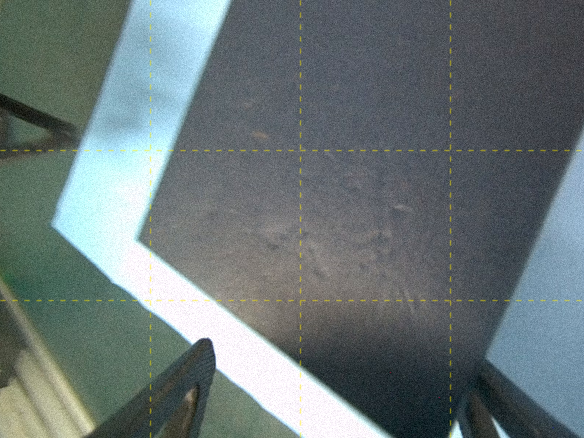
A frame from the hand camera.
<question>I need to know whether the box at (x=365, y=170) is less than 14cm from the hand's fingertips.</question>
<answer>Yep.</answer>
